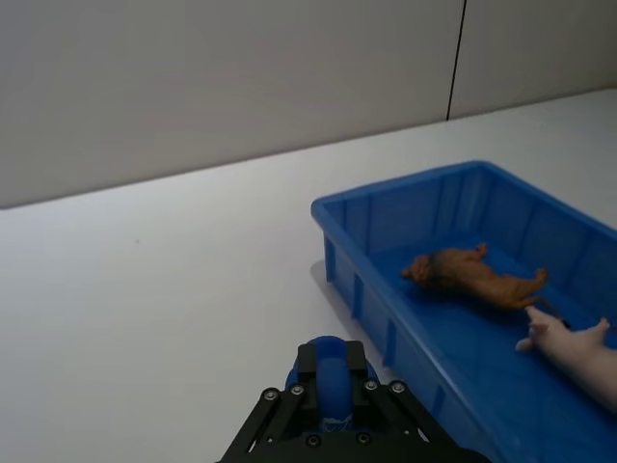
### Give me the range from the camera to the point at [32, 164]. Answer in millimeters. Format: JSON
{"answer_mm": 406}

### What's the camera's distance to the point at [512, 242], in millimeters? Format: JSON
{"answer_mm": 327}

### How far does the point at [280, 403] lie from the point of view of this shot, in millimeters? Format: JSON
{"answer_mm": 140}

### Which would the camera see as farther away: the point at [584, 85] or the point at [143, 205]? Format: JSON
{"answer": "point at [584, 85]"}

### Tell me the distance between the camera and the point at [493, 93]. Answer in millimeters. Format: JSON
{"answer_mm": 641}

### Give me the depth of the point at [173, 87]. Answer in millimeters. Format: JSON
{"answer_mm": 428}

